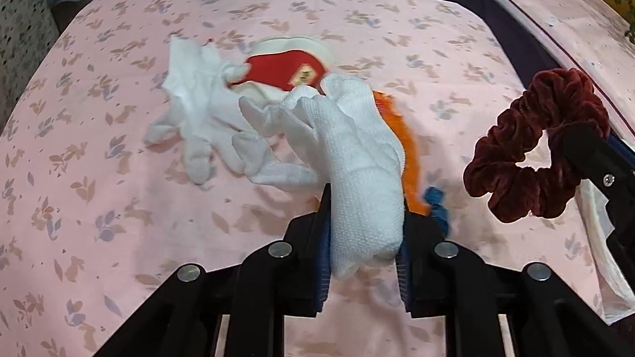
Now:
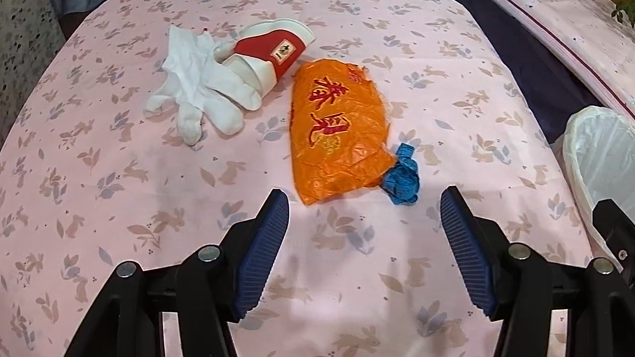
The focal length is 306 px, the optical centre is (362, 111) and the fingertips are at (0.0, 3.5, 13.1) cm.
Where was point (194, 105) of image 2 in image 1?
[201, 137]
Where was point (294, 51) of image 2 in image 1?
[315, 77]
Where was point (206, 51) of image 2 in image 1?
[212, 69]
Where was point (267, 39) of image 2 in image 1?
[283, 61]
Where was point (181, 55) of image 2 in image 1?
[184, 72]
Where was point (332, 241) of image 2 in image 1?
[361, 295]
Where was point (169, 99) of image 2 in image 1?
[172, 128]
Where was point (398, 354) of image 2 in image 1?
out of view
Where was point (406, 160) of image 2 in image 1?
[436, 208]
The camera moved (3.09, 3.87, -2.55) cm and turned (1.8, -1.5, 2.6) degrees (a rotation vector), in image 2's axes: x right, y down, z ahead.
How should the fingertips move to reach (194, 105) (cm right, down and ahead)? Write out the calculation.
Match in image 1: (201, 137)
Lens distortion: too large to triangulate
Estimated depth ≈ 24.0 cm
Right of the camera ≈ -14.8 cm
Down from the camera ≈ -0.6 cm
From the fingertips = (right, down, depth) - fingertips = (-14.8, -0.6, 24.0) - (0.0, 3.5, 13.1) = (-14.8, -4.1, 10.9) cm
Between the fingers? no
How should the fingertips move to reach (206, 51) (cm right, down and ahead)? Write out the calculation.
Match in image 1: (212, 69)
Lens distortion: too large to triangulate
Estimated depth ≈ 29.8 cm
Right of the camera ≈ -17.0 cm
Down from the camera ≈ -6.5 cm
From the fingertips = (right, down, depth) - fingertips = (-17.0, -6.5, 29.8) - (0.0, 3.5, 13.1) = (-17.0, -10.0, 16.7) cm
Between the fingers? no
